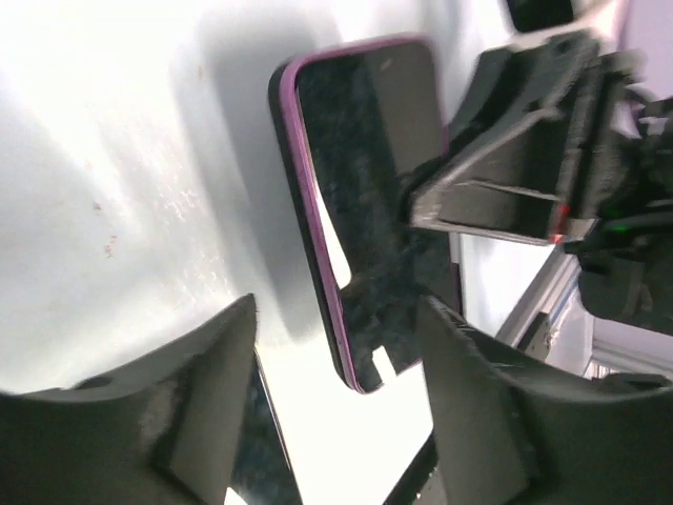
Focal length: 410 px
<question>Checking: how far is the point at column 197, row 488 from my camera right now? Reply in plain English.</question>
<answer>Roughly 8.8 cm from the viewpoint.</answer>
<question>what depth is the point at column 606, row 284 at
Reply in plain English.</question>
<answer>I'd say 26.6 cm.</answer>
<question>Please report the distance between the lens and the point at column 334, row 315. Reply in plain English.</question>
<answer>About 17.2 cm from the camera.</answer>
<question>What is the direct line distance between the point at column 334, row 315 and the point at column 646, row 117? Reply in plain English.</question>
<answer>Roughly 20.6 cm in a straight line.</answer>
<question>Farther one, the point at column 588, row 123 or the point at column 145, row 177? Reply in plain English.</question>
<answer>The point at column 588, row 123 is further.</answer>
<question>Please report the distance between the lens and the point at column 646, row 117. Reply in plain English.</question>
<answer>Roughly 22.5 cm from the viewpoint.</answer>
<question>Estimate the distance from the camera to the point at column 245, row 435. Reply in plain English.</question>
<answer>Maybe 19.7 cm.</answer>
